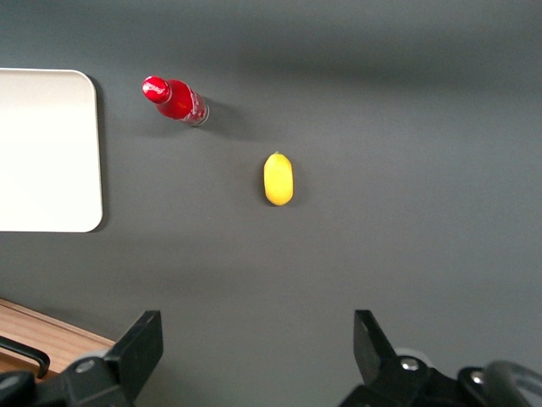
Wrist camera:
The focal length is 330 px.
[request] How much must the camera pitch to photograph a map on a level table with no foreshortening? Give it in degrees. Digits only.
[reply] 8
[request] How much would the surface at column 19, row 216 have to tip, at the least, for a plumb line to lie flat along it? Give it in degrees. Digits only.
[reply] 89
